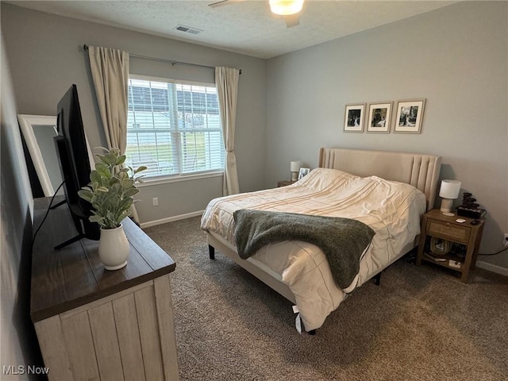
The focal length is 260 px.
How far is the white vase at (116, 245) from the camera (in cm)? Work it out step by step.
Edges: (114, 227), (114, 270)
True size ≈ 17.1 cm
Size in pixels = 270 - 227 = 43 px
Distance from the camera = focal length · true size / size in pixels = 260 · 17.1 / 43 = 103.4 cm
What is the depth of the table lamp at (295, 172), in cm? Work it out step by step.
Edges: (294, 160), (294, 181)
True size ≈ 34.6 cm
Size in pixels = 181 - 160 = 21 px
Distance from the camera = focal length · true size / size in pixels = 260 · 34.6 / 21 = 428.4 cm
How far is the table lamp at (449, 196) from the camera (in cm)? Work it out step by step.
Edges: (451, 179), (445, 215)
True size ≈ 36.3 cm
Size in pixels = √((451 - 445)² + (215 - 179)²) = 36 px
Distance from the camera = focal length · true size / size in pixels = 260 · 36.3 / 36 = 262.2 cm
